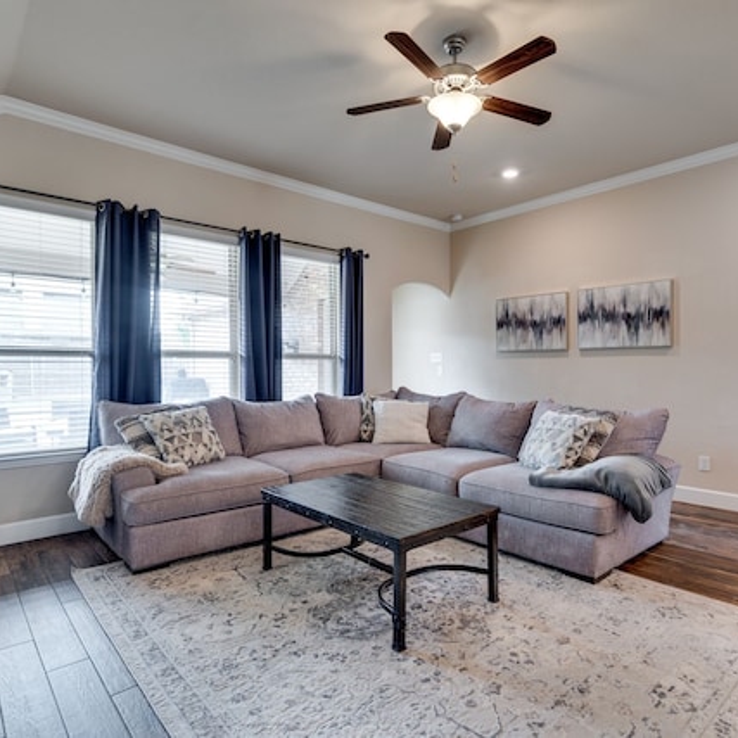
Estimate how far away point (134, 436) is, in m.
3.494
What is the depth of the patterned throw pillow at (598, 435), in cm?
341.4
